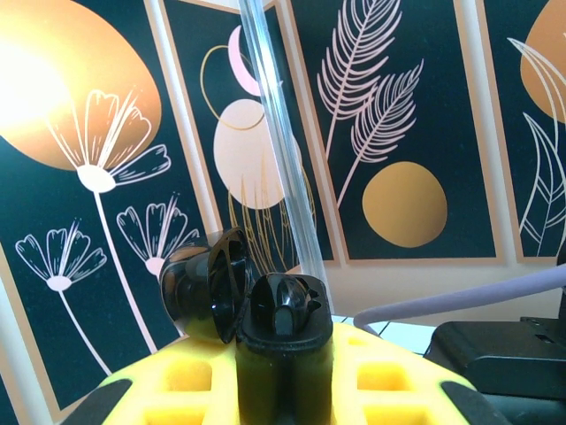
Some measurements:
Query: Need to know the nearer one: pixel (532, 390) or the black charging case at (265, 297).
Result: black charging case at (265, 297)
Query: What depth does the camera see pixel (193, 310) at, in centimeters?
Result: 6.9
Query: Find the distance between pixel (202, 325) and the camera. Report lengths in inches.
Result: 2.8
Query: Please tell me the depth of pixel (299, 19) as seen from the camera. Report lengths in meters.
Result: 0.759
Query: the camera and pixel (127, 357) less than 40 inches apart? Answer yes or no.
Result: yes
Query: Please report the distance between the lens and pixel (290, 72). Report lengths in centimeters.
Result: 80.4
